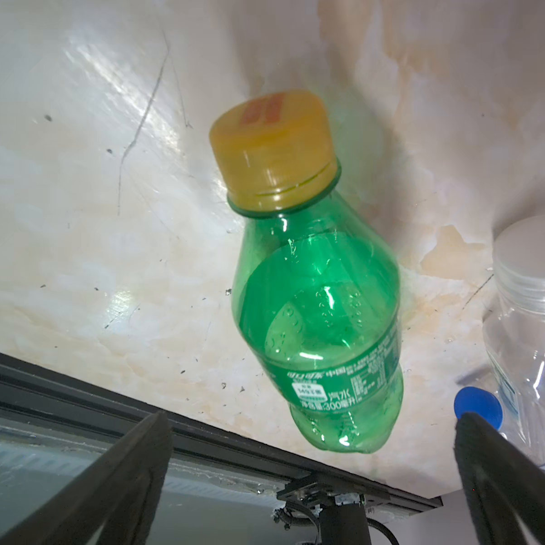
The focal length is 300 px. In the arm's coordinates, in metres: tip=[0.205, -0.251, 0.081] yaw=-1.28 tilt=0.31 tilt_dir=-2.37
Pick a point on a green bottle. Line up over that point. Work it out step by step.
Green bottle: pixel (315, 292)
Where the gripper would land: (301, 391)
Offset right in the image ~ 0.006 m
Offset up in the image ~ 0.035 m
Image right, in the arm's axes = (cos(yaw), sin(yaw)) = (cos(-1.28), sin(-1.28)) = (0.287, -0.958)
Image up, in the arm's axes = (-sin(yaw), cos(yaw)) = (0.958, 0.287)
Move = offset right * image right + offset up * image up = 0.006 * (0.287, -0.958) + 0.035 * (0.958, 0.287) = (0.035, 0.004) m
Goal = tip + move = (0.205, -0.251) + (0.035, 0.004) = (0.240, -0.247) m
Distance to move = sqrt(0.035**2 + 0.004**2) = 0.035 m
Lined up before moving (within 0.02 m)? 0.035 >= 0.02, so no
